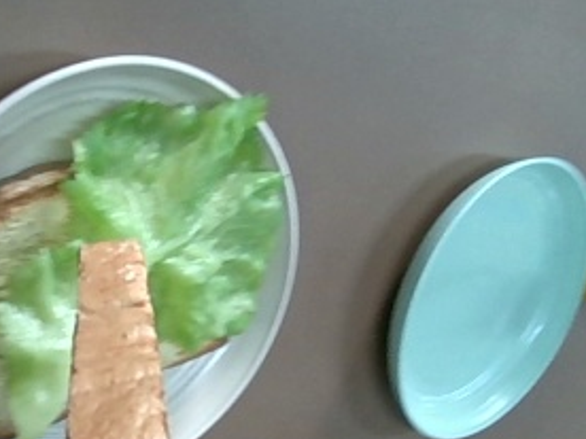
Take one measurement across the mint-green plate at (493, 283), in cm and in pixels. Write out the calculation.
Physical size ≈ 19.3 cm
Opposite edges: (422, 430), (558, 159)
Size in pixels = √((558 - 422)² + (430 - 159)²) = 303 px
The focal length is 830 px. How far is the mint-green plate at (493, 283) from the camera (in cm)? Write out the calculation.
Distance from the camera = focal length × physical size / size in pixels = 830 × 19.3 / 303 = 52.9 cm
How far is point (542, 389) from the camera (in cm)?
68.5
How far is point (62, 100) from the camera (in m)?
0.312
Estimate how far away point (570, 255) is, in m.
0.575
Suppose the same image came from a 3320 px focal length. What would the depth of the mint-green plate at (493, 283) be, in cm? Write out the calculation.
Distance from the camera = focal length × physical size / size in pixels = 3320 × 19.3 / 303 = 211.5 cm
